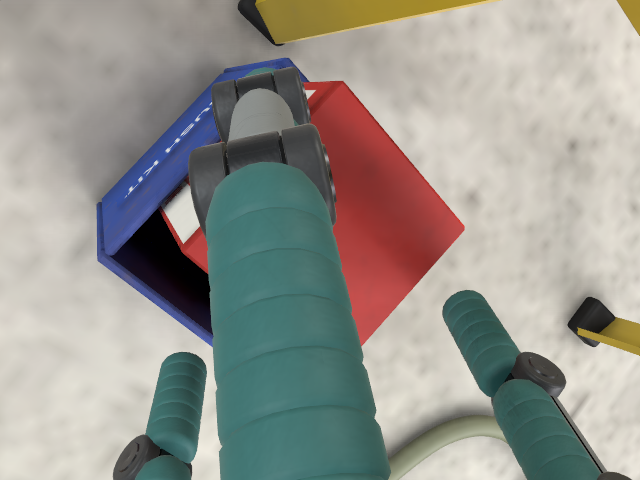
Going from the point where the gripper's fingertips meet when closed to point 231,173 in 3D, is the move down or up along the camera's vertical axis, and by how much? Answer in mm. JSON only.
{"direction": "up", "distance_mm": 21}

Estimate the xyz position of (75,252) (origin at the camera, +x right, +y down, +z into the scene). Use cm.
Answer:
(-13.4, 0.7, 30.7)

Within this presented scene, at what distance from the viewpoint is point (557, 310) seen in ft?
1.477

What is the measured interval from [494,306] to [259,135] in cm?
38.2

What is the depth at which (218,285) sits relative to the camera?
0.061 m

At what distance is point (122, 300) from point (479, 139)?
0.254 metres

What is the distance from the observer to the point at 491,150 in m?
0.390

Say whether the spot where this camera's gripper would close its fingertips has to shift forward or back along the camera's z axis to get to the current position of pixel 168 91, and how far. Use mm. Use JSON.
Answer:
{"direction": "forward", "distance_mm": 129}

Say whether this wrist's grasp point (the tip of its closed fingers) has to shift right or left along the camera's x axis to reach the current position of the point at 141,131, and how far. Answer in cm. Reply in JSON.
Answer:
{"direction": "left", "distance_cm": 9.4}

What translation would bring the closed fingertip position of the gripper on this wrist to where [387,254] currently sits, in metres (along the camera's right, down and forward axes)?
(0.026, -0.008, 0.012)

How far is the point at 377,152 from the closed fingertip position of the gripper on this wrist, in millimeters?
46

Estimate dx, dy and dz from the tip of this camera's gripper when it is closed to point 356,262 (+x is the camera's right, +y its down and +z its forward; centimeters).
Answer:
(1.5, -0.6, 0.8)

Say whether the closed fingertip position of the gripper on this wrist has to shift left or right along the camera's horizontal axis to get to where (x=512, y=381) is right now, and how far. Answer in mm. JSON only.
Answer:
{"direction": "right", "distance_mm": 56}

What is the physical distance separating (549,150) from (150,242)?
11.28 inches

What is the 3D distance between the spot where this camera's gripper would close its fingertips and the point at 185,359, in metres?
0.052

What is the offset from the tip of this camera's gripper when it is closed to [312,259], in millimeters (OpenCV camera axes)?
(2, -11, -115)

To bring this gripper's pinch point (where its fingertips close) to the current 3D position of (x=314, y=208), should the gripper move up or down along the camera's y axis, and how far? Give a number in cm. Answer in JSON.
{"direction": "up", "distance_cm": 1.7}

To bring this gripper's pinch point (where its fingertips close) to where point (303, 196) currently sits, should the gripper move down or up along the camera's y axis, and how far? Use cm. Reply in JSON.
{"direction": "up", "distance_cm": 1.8}

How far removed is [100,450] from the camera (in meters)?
0.339

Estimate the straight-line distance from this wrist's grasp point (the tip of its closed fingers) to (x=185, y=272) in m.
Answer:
0.162
